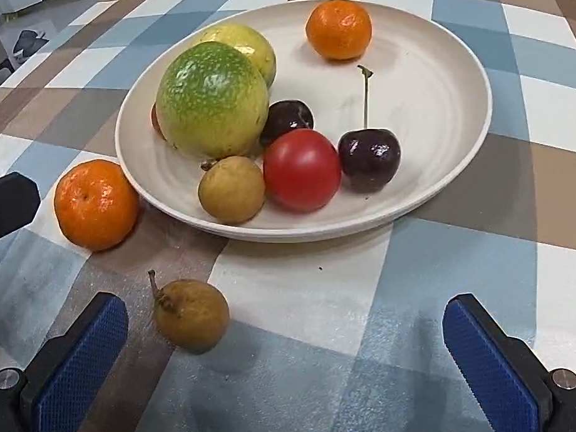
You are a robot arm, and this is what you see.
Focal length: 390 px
Two claims: the small brown pear-like fruit near column 189, row 310 is to the left of the cherry tomato near column 300, row 161, or the small brown pear-like fruit near column 189, row 310 is to the right of the cherry tomato near column 300, row 161, from the camera's view. Which direction appears in the false claim: right or left? -> Right
Suppose someone at the camera is told the orange near column 95, row 197 is leftward of the speckled green fruit near column 210, row 96. Were they told the truth? -> Yes
If fog creeps into the image from the bottom edge, which of the cherry tomato near column 300, row 161 or the speckled green fruit near column 210, row 96 is swallowed first? -> The cherry tomato
Would the claim that the small brown pear-like fruit near column 189, row 310 is larger than the speckled green fruit near column 210, row 96 be incorrect for the real objects? -> Yes
If the photo were flipped upside down, which of the cherry tomato near column 300, row 161 or the speckled green fruit near column 210, row 96 would end up nearer the bottom edge? -> The speckled green fruit
Which way do you tap the speckled green fruit near column 210, row 96, right or left in this view, to close the gap between it and the orange near column 95, row 197? -> Left
